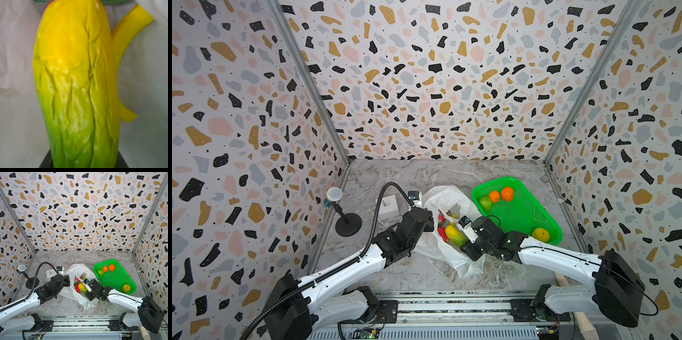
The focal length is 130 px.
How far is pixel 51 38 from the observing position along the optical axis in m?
0.06

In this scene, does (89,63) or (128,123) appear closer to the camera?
(89,63)

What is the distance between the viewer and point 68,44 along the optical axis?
0.06 meters

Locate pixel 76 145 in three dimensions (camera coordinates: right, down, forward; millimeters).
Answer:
(-4, 27, 64)

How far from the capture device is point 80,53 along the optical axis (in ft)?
0.20

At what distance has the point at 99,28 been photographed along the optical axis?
6.6 centimetres

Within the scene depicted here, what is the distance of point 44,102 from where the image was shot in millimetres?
67

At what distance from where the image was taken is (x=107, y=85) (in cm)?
6.6

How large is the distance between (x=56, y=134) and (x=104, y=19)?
0.204ft

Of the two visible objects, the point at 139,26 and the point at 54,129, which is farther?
the point at 139,26

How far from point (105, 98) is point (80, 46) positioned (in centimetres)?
2.7

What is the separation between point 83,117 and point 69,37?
0.119ft

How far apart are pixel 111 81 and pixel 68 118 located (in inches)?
1.11

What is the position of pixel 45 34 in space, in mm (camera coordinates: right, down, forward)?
(-20, -24, 66)

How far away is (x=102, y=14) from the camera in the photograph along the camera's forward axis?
0.07 metres

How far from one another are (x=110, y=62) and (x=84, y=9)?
0.03 metres

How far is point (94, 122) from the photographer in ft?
0.21

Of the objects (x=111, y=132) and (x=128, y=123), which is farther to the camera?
(x=128, y=123)

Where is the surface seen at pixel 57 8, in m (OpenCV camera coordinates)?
(-0.014, -0.037, 0.067)

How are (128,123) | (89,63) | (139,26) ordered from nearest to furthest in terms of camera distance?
(89,63)
(139,26)
(128,123)

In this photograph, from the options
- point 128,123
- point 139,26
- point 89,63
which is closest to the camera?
point 89,63

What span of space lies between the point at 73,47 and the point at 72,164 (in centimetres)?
5.3

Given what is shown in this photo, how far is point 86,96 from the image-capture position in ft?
0.20
